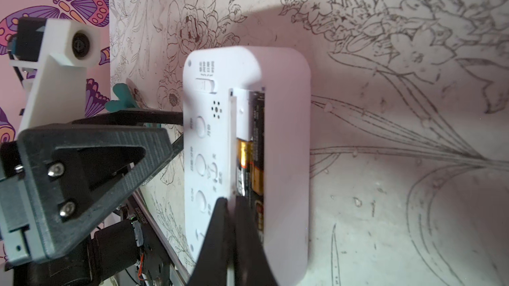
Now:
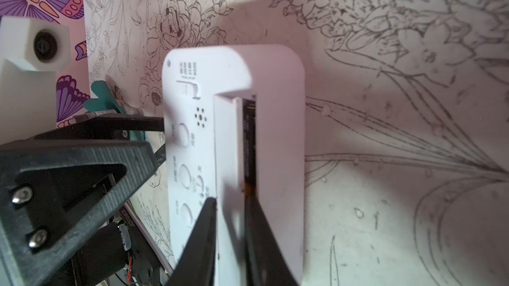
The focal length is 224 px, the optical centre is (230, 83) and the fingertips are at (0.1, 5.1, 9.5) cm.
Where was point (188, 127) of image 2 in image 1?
[205, 119]
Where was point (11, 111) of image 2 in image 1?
[50, 100]
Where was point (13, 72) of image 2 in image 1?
[54, 66]
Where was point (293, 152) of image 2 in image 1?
[299, 144]
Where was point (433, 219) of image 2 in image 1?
[423, 205]
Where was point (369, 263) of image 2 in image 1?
[366, 249]
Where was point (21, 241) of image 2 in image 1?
[53, 210]
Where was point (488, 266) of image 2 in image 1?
[471, 247]
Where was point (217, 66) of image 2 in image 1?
[232, 63]
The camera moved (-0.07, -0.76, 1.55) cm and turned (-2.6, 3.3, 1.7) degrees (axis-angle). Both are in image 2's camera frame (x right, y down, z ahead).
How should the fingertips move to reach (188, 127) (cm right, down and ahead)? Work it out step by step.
Same point in image 1: (205, 119)
Lens distortion: small
Without the rotation = (205, 119) rotated by (2.6, -3.3, -1.7) degrees = (193, 110)
Parallax in y = 110 - 127 = -17 px
Pixels from centre = 110 - 83 = 27 px
Depth = (focal length × move down - pixels from centre × move ahead) / parallax = (224 × (-0.76) - 27 × 1.55) / (-17) = (-170.24 - 41.85) / (-17) = -212.09 / (-17) = 12.5 cm
Right of the camera ≈ -2.3 cm
Down from the camera ≈ 2.3 cm
Offset = (right, down, depth) - fingertips = (-2.3, 2.3, 12.5) - (0.1, 5.1, 9.5) = (-2.4, -2.8, 3.0) cm
Would closing now pinch that exact spot? no
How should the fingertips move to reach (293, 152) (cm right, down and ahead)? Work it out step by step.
Same point in image 1: (299, 144)
Lens distortion: small
Without the rotation = (299, 144) rotated by (2.6, -3.3, -1.7) degrees = (286, 131)
Parallax in y = 131 - 152 = -21 px
Pixels from centre = 131 - 83 = 48 px
Depth = (focal length × move down - pixels from centre × move ahead) / parallax = (224 × (-0.76) - 48 × 1.55) / (-21) = (-170.24 - 74.4) / (-21) = -244.64 / (-21) = 11.6 cm
Right of the camera ≈ 3.3 cm
Down from the camera ≈ 3.3 cm
Offset = (right, down, depth) - fingertips = (3.3, 3.3, 11.6) - (0.1, 5.1, 9.5) = (3.2, -1.8, 2.1) cm
Would closing now pinch that exact spot? no
